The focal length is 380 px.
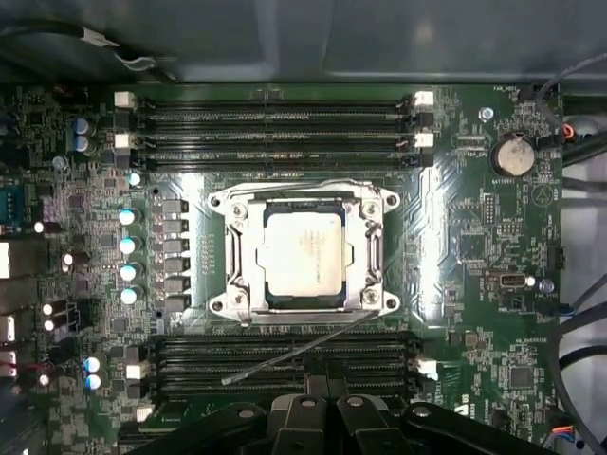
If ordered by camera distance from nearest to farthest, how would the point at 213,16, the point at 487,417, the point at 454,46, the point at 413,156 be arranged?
the point at 213,16
the point at 454,46
the point at 413,156
the point at 487,417

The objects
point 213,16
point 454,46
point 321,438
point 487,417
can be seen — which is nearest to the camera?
point 321,438

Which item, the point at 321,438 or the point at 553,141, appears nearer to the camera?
the point at 321,438

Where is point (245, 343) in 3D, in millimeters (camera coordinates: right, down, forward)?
(-32, 61, 204)

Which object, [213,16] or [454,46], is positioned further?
[454,46]

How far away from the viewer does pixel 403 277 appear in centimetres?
20.7

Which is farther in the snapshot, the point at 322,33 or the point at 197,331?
the point at 197,331

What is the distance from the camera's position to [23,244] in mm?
182

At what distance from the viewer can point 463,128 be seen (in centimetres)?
20.5

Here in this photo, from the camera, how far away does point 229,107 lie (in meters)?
0.20

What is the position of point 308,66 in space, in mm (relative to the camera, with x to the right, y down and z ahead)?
(3, -82, 186)

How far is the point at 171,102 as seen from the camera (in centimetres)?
19.7

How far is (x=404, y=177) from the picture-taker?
0.672ft

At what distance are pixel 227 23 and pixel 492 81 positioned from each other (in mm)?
143

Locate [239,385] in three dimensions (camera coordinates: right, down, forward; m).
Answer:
(-0.035, 0.083, 0.203)

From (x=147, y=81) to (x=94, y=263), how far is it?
10.2 cm

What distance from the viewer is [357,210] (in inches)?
7.81

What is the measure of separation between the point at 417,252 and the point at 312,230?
6.0 centimetres

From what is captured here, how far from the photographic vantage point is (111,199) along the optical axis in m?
0.20

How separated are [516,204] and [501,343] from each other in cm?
7.9

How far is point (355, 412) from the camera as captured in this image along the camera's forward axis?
0.350 ft

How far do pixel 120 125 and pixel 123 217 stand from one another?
46 millimetres

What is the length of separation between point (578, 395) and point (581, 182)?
0.13 metres
